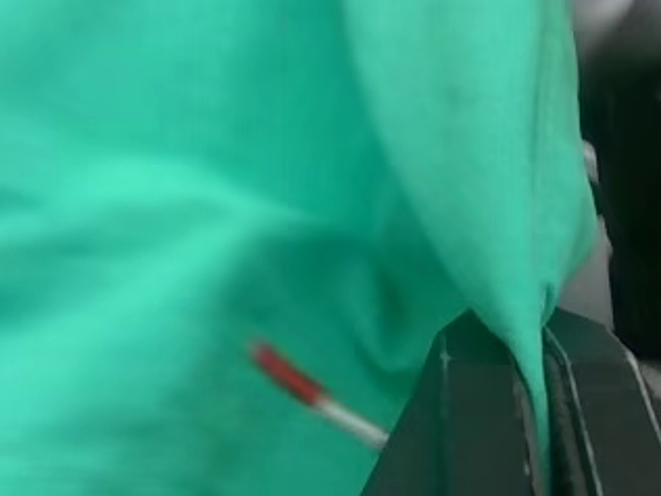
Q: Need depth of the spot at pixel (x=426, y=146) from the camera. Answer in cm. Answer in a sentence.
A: In this image, the depth of the spot at pixel (x=426, y=146) is roughly 7.9 centimeters.
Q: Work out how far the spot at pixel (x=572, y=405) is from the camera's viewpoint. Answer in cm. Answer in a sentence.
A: The depth of the spot at pixel (x=572, y=405) is 6.9 centimeters.
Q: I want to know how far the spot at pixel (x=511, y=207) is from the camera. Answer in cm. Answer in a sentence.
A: In this image, the depth of the spot at pixel (x=511, y=207) is roughly 7.7 centimeters.
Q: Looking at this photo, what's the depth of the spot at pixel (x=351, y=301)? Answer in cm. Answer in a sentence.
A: The camera sees the spot at pixel (x=351, y=301) at a depth of 10.1 centimeters.
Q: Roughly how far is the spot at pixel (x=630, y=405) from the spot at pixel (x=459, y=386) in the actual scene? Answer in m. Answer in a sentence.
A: The spot at pixel (x=630, y=405) and the spot at pixel (x=459, y=386) sit about 0.015 meters from each other.
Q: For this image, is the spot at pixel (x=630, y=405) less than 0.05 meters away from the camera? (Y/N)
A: N
